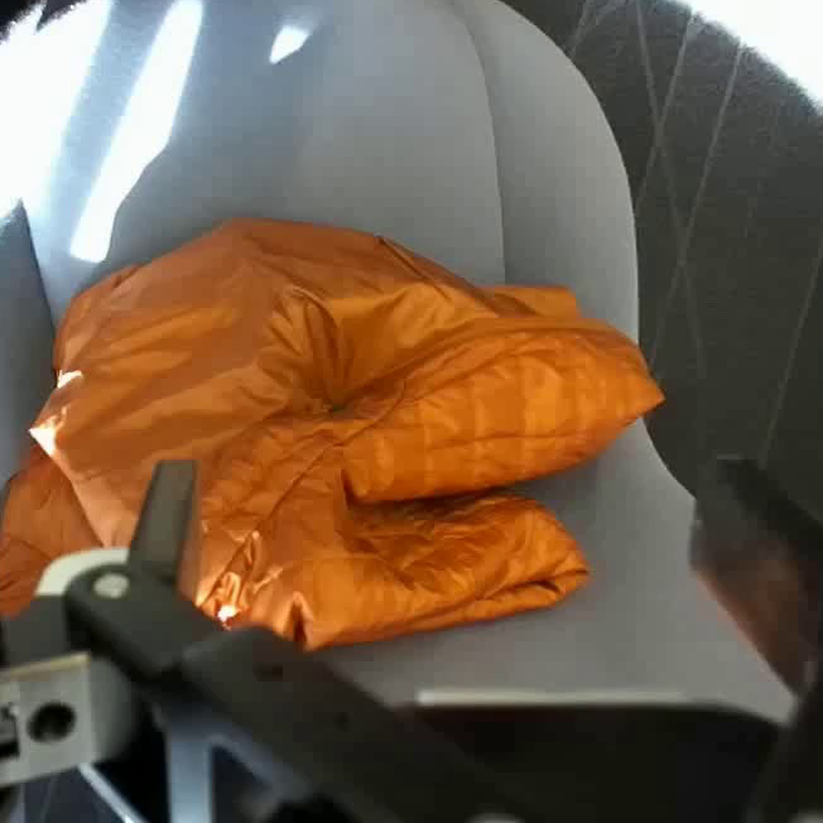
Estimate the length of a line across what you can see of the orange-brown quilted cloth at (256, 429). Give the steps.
Actual span: about 41.7 cm
Endpoints: (45, 406), (573, 465)
Span in pixels = sqrt((573 - 45)^2 + (465 - 406)^2) = 531 px
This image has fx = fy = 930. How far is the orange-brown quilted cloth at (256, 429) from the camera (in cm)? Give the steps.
Distance from the camera = focal length * actual span / span in pixels = 930 * 41.7 / 531 = 73.0 cm
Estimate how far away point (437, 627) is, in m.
0.686
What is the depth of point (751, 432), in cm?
177.2
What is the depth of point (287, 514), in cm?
61.2
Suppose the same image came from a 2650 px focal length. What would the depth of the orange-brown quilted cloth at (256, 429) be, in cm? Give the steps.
Distance from the camera = focal length * actual span / span in pixels = 2650 * 41.7 / 531 = 208.1 cm
